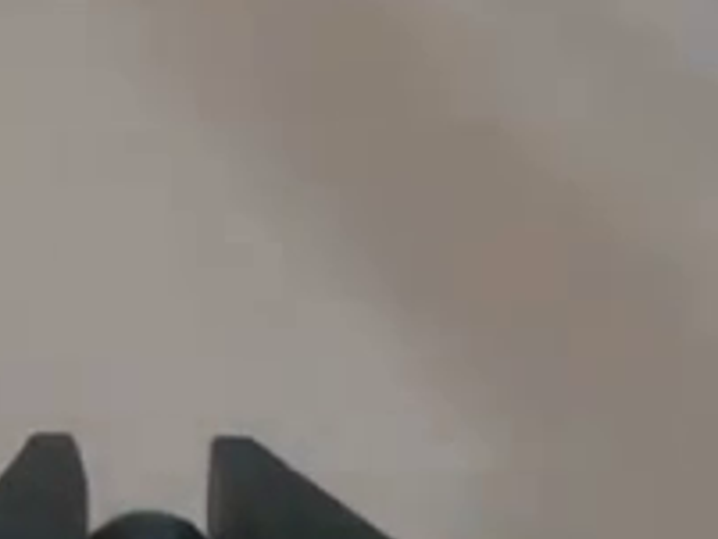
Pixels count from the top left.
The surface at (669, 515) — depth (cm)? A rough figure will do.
21 cm
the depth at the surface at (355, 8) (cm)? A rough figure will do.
25 cm
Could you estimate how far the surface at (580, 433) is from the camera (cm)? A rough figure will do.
21 cm
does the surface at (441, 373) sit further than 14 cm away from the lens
Yes
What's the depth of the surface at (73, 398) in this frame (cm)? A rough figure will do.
21 cm
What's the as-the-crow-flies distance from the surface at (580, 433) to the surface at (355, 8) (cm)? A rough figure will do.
10 cm
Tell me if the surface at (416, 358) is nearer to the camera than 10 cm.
No
